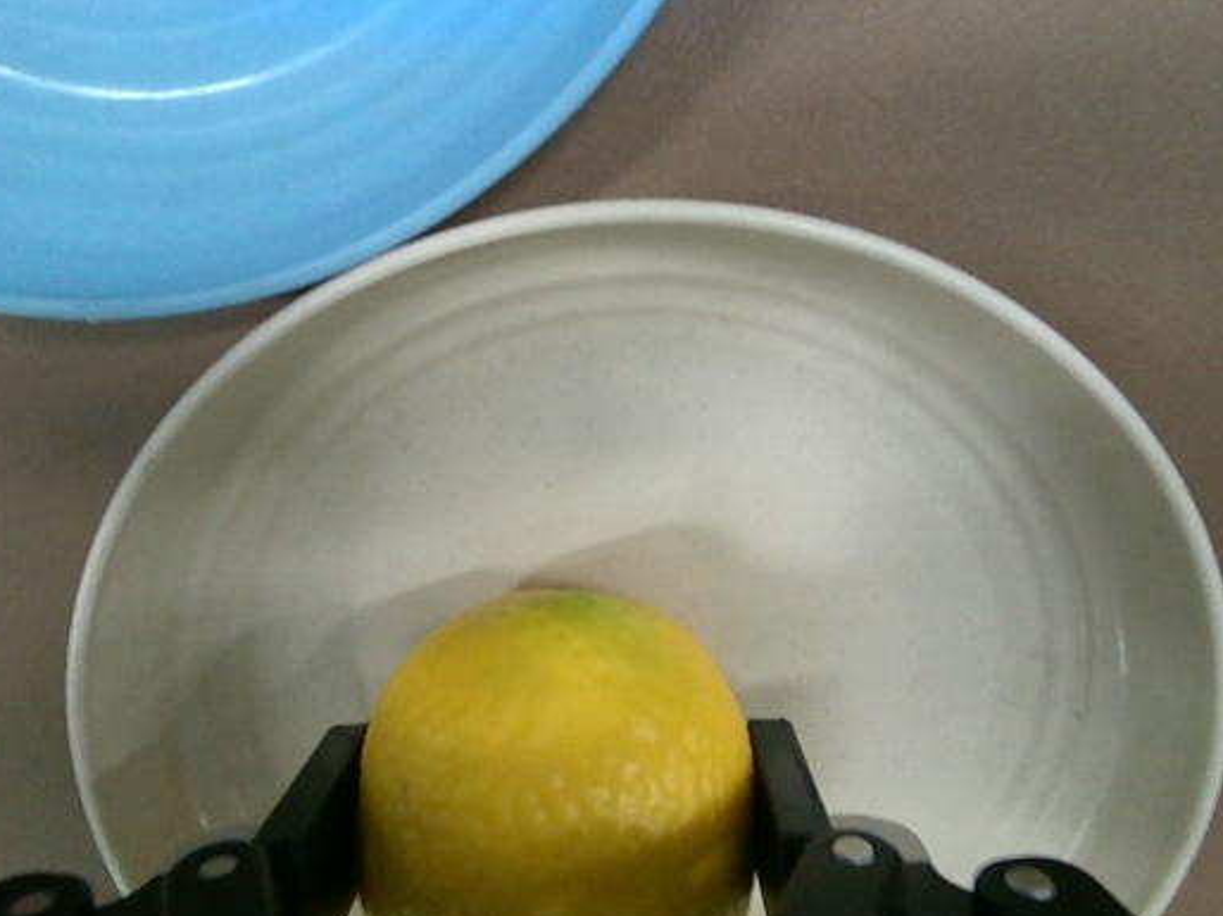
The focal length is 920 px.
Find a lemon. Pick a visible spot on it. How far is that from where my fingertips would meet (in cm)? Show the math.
Where the fingertips would meet: pixel (561, 755), depth: about 16.4 cm
Lemon: pixel (560, 762), depth: about 12.6 cm
Ahead = object depth - fingertip depth = 12.6 - 16.4 = -3.8 cm
Right of the fingertips: about 0.2 cm
Down from the fingertips: about -1.3 cm
Distance = sqrt(ahead^2 + right^2 + down^2) = sqrt((-3.8)^2 + 0.2^2 + (-1.3)^2) = 4.0 cm
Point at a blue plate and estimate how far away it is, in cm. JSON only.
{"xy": [170, 77], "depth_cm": 14.9}
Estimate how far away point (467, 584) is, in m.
0.174
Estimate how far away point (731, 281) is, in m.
0.151
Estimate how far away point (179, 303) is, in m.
0.142
